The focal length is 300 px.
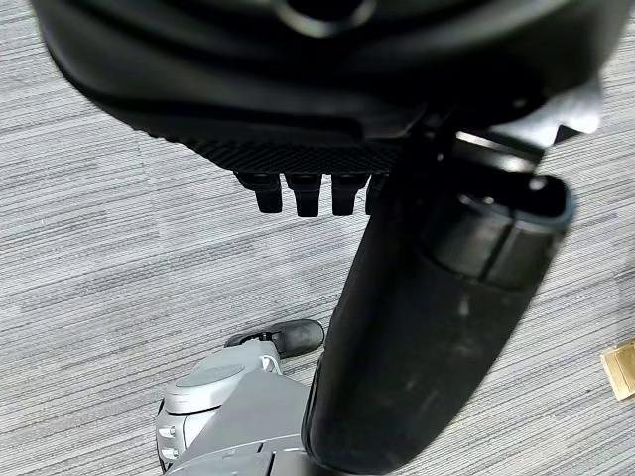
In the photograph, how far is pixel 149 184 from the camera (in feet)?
1.983

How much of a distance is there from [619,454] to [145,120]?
103.6cm

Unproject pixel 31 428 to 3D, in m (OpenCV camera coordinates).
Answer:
(-0.537, 0.314, 0.519)

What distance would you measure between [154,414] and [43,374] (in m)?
0.210

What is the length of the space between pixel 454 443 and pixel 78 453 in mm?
715

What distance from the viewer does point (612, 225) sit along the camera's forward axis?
0.761 m

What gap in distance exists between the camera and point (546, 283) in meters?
0.711

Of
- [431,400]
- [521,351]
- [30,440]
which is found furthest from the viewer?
[521,351]

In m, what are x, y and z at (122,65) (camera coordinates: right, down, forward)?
(-0.031, -0.027, 0.043)

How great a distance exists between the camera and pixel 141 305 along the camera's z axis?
57.1cm

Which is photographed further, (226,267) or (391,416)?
(226,267)

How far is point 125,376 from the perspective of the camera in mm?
552

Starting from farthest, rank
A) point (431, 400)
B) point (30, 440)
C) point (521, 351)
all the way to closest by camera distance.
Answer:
point (521, 351)
point (30, 440)
point (431, 400)

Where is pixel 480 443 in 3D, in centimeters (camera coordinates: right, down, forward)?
(30.9, 40.6, 63.9)

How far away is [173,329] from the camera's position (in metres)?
0.573

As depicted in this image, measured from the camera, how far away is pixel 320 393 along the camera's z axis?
7.2 cm

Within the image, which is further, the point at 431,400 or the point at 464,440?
the point at 464,440

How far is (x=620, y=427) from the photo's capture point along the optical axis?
680 millimetres

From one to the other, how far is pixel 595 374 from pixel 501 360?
23.3cm

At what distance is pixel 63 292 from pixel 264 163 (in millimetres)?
689

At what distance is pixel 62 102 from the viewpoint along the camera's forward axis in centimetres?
60.0

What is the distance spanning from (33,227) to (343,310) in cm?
76.1

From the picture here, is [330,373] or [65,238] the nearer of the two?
[330,373]
